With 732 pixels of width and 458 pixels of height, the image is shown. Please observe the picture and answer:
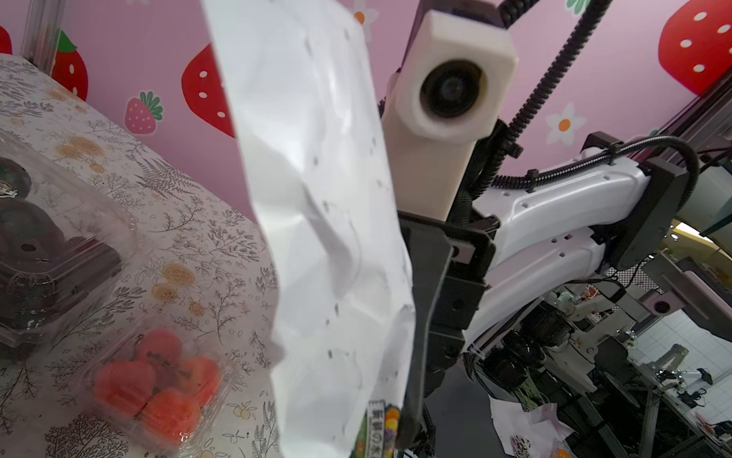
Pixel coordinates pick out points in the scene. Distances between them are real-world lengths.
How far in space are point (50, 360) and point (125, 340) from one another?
53 millimetres

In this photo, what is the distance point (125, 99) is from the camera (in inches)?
25.14

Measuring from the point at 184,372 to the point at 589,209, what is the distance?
38.5cm

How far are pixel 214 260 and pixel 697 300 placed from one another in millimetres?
731

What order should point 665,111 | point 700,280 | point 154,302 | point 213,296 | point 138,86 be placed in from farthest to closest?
1. point 138,86
2. point 665,111
3. point 700,280
4. point 213,296
5. point 154,302

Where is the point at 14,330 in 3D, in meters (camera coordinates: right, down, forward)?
(-0.223, 0.060, 0.193)

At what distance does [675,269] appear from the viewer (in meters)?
0.570

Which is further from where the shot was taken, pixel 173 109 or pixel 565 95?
pixel 173 109

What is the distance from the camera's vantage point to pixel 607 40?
563 millimetres

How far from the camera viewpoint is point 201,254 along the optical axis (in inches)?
18.07

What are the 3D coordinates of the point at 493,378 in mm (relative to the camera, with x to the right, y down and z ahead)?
(270, 302, 727)

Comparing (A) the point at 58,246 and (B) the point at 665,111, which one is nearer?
(A) the point at 58,246

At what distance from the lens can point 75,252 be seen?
9.51 inches

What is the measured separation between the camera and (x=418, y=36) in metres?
0.132

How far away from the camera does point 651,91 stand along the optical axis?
578 mm

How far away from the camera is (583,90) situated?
0.583m

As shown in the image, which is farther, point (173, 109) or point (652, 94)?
point (173, 109)

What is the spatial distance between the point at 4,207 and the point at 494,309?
16.86 inches

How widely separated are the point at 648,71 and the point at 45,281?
769 millimetres

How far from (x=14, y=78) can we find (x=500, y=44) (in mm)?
729

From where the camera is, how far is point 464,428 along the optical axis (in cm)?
52.0

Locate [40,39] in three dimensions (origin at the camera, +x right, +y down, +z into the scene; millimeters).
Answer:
(-583, -316, 595)

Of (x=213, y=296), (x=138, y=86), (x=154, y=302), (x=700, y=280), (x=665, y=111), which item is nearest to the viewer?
(x=154, y=302)
